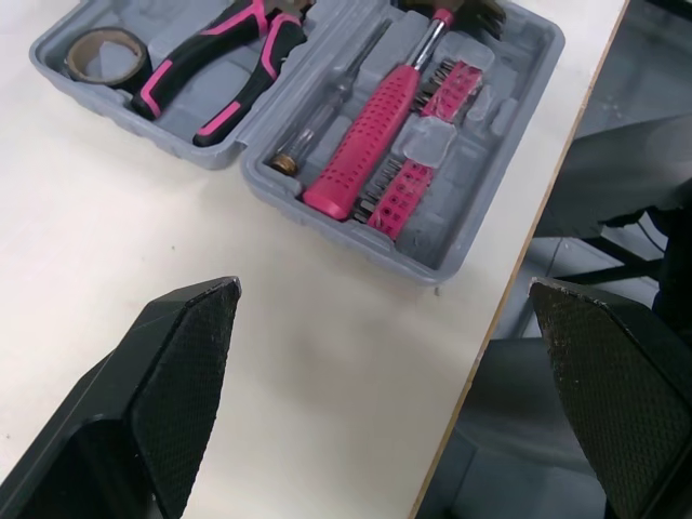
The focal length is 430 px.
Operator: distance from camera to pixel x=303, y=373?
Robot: Approx. 192 mm.
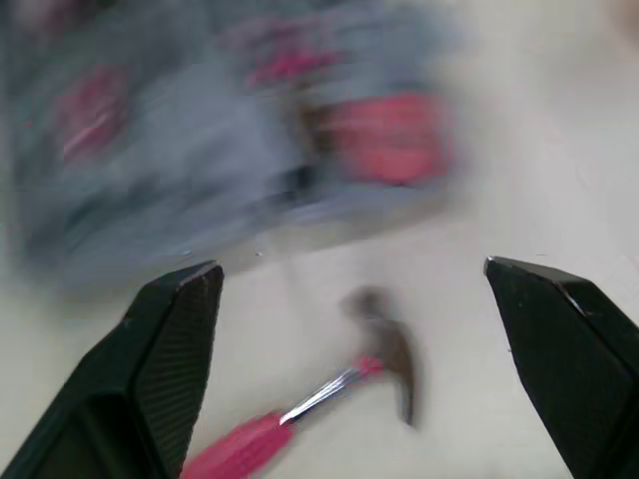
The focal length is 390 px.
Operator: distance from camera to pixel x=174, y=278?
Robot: Approx. 78 mm.
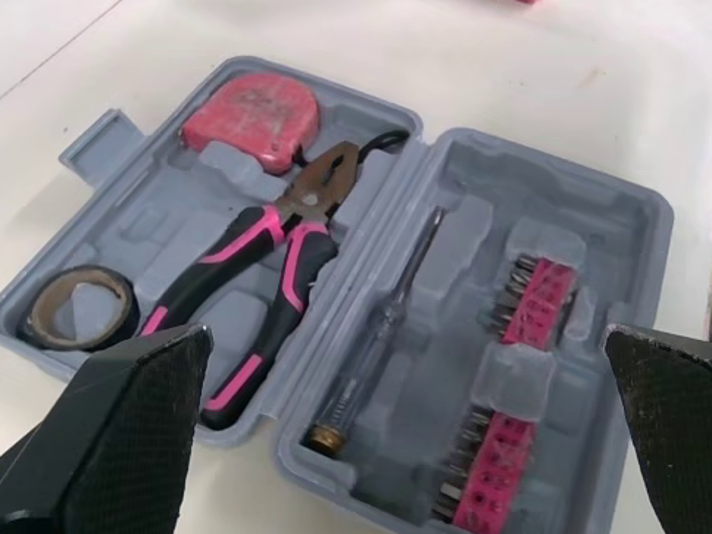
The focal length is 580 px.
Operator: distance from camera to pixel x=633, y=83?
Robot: Approx. 367 mm.
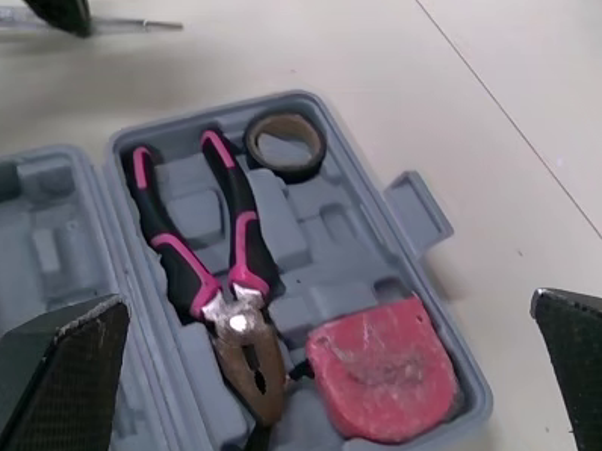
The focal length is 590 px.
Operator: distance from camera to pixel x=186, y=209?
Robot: Approx. 294 mm.
